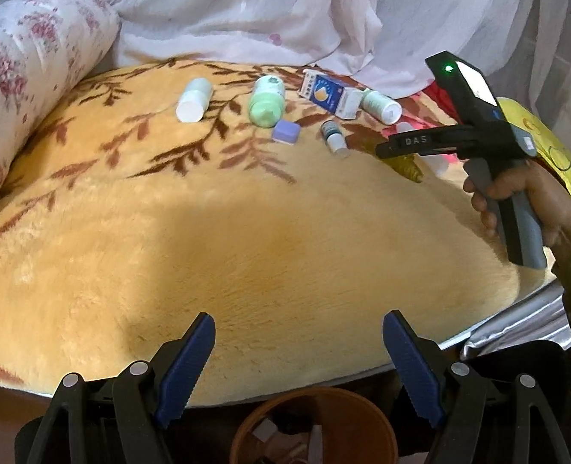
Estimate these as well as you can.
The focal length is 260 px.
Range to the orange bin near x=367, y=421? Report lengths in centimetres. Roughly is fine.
33cm
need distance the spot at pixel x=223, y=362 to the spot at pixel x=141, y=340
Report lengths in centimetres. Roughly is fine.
5cm
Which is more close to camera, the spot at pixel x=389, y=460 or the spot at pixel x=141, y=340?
the spot at pixel x=141, y=340
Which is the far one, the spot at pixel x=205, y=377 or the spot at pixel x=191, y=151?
the spot at pixel x=191, y=151
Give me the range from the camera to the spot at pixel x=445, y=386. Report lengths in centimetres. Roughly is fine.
6cm
